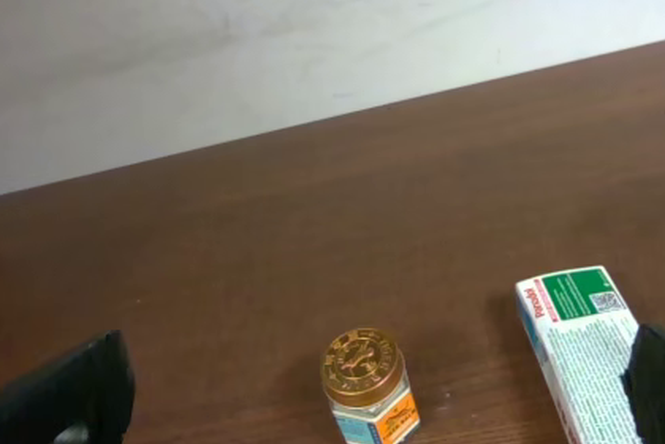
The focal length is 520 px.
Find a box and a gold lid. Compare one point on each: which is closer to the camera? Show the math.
Box: pixel (575, 313), depth ≈ 26.7 cm
Gold lid: pixel (363, 360), depth ≈ 24.1 cm
Depths: 24.1 < 26.7
Closer: gold lid
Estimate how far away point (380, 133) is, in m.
0.571
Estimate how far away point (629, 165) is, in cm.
41.8
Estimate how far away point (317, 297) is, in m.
0.366
